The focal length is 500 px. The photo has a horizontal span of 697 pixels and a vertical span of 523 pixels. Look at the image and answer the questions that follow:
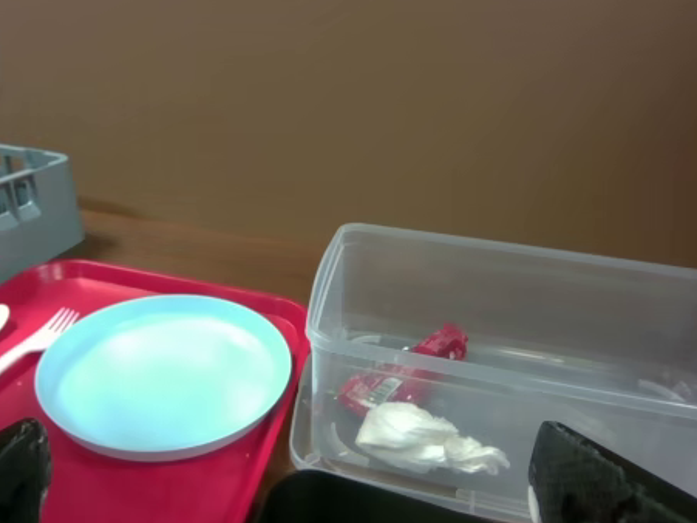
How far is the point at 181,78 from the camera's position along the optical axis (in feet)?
1.90

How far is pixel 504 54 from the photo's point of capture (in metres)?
0.53

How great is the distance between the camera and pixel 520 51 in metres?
0.53

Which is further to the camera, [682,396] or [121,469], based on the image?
[682,396]

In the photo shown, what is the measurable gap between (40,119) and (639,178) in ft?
2.38

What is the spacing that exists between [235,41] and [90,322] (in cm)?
35.0

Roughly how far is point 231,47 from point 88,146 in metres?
0.24

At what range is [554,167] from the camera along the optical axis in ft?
1.87

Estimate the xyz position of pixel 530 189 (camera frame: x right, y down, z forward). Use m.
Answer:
(0.200, -0.080, 0.582)

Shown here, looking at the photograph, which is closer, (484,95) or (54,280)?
(54,280)

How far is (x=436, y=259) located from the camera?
0.43 m

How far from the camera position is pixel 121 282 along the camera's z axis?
48.6 centimetres

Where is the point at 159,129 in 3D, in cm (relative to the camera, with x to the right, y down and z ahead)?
(-23.8, -16.7, 60.9)

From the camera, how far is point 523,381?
266 mm

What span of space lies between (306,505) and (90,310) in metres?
0.29

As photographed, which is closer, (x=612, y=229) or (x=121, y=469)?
(x=121, y=469)

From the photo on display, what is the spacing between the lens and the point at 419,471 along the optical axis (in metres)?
0.31

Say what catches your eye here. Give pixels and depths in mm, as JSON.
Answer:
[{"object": "crumpled white paper", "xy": [427, 434], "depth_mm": 302}]
